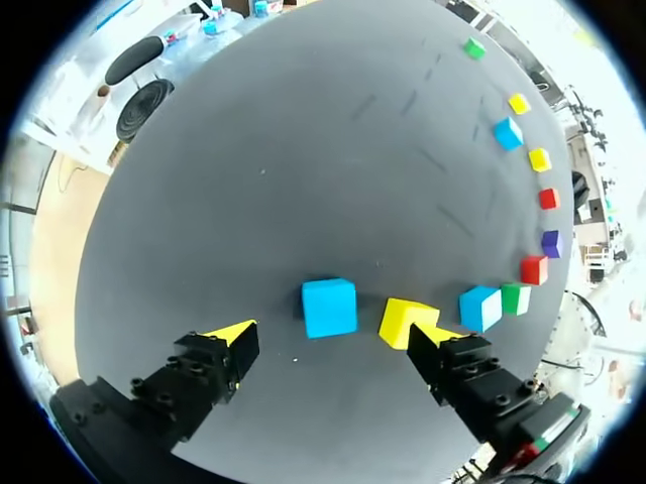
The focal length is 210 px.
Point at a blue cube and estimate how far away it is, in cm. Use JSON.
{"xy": [328, 299], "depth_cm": 11.7}
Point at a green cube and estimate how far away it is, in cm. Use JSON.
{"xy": [512, 291], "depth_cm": 15.9}
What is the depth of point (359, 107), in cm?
15.8
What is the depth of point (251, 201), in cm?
14.0
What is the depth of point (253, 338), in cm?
9.7
